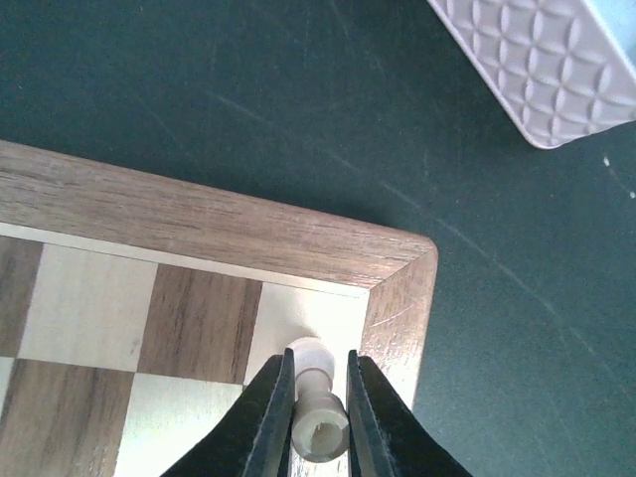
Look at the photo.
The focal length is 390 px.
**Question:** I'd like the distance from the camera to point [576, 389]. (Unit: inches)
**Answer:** 6.5 in from the camera.

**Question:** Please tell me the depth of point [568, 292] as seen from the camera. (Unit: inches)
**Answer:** Maybe 6.6 in.

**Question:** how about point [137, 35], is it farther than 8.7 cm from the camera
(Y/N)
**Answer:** Y

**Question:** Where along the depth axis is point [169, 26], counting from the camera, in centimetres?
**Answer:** About 13.4 cm from the camera.

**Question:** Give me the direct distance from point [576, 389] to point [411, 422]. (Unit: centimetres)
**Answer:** Around 14.8 cm, point to point.

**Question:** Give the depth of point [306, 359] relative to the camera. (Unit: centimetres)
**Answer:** The camera is 10.6 cm from point [306, 359].

